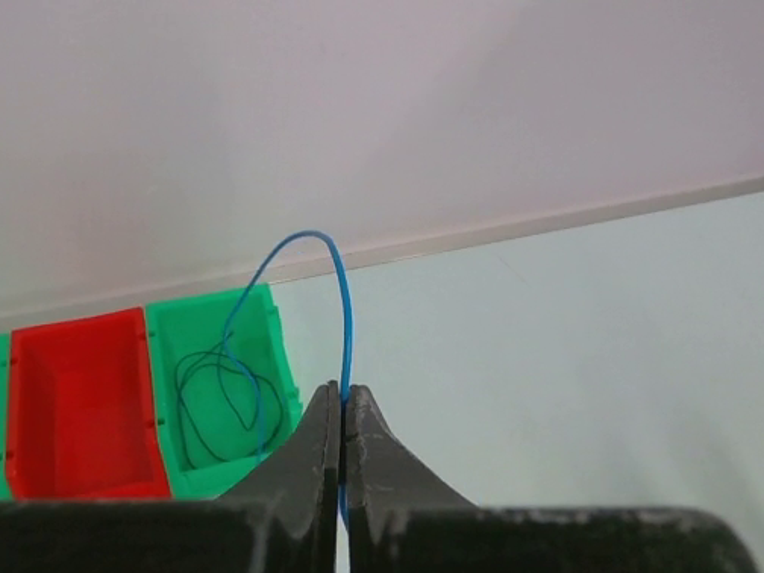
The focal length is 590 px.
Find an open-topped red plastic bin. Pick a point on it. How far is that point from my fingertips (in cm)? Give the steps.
Where the fingertips would meet: pixel (343, 399), depth ~ 14.9 cm
Open-topped red plastic bin: pixel (81, 441), depth ~ 56.9 cm
Ahead = object depth - fingertip depth = 56.9 - 14.9 = 42.0 cm
Right of the fingertips ~ -25.9 cm
Down from the fingertips ~ 9.1 cm
Straight-line distance = sqrt(ahead**2 + right**2 + down**2) = sqrt(42.0**2 + (-25.9)**2 + 9.1**2) = 50.2 cm
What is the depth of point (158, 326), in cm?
55.5
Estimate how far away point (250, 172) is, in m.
0.576
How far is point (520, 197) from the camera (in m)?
0.716
